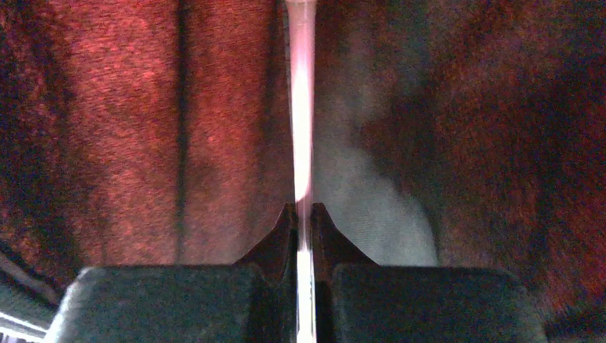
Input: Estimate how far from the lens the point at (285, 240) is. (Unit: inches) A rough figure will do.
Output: Depth: 4in.
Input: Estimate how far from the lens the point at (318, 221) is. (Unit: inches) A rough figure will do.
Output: Depth: 4in.
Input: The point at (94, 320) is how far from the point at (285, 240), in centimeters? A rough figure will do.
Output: Looks like 7cm.
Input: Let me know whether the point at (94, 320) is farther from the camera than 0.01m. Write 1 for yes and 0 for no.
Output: 1
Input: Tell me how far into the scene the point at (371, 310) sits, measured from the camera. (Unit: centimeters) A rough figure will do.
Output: Approximately 3cm.
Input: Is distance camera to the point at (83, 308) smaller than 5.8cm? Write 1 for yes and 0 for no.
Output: 1
